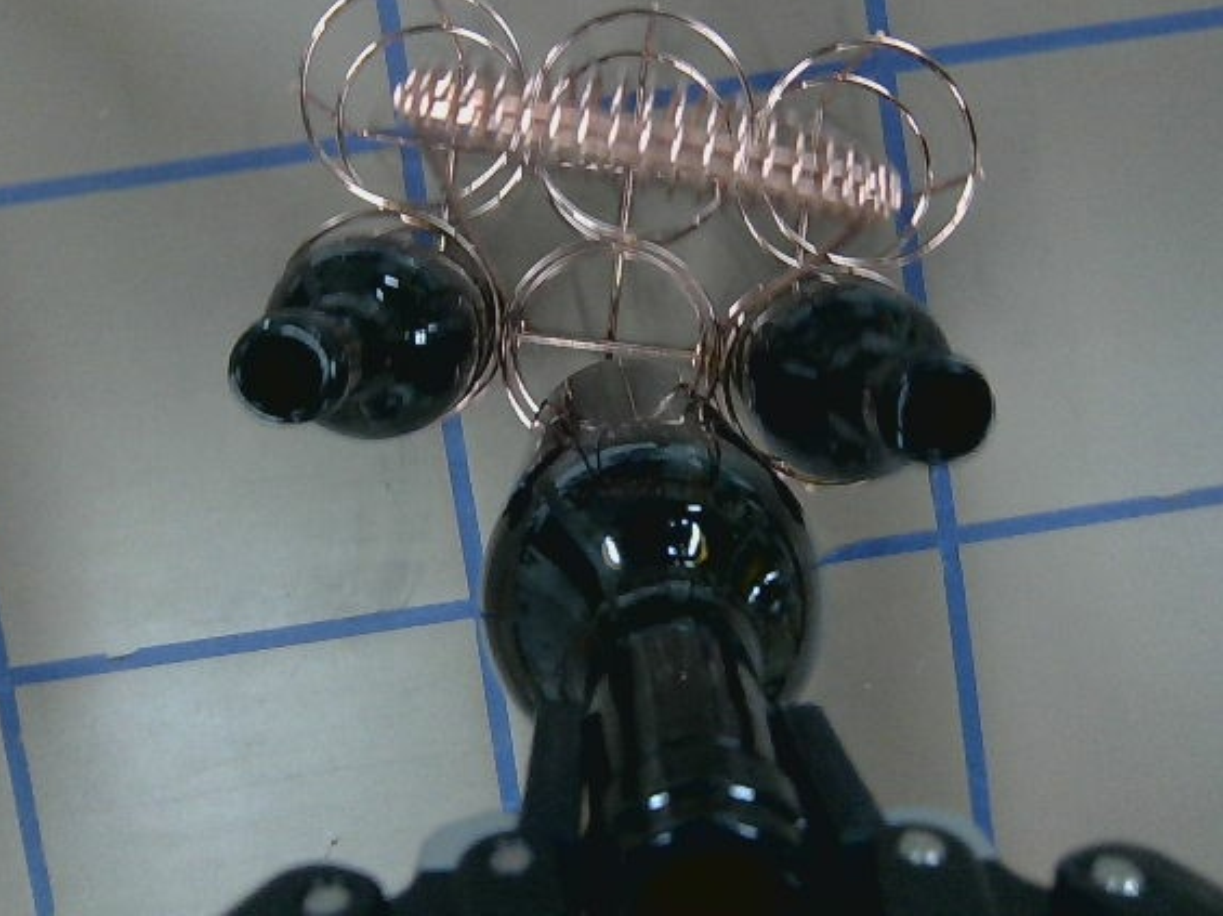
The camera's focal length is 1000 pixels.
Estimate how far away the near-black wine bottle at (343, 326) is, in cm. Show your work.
Actual span ≈ 6.9 cm
Edges: (279, 284), (457, 401)
Span in pixels = √((457 - 279)² + (401 - 284)²) = 213 px
Depth = focal length × actual span / span in pixels = 1000 × 6.9 / 213 = 32.4 cm
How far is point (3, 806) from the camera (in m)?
0.501
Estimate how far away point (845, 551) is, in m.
0.501
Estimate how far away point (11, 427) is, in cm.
49.0
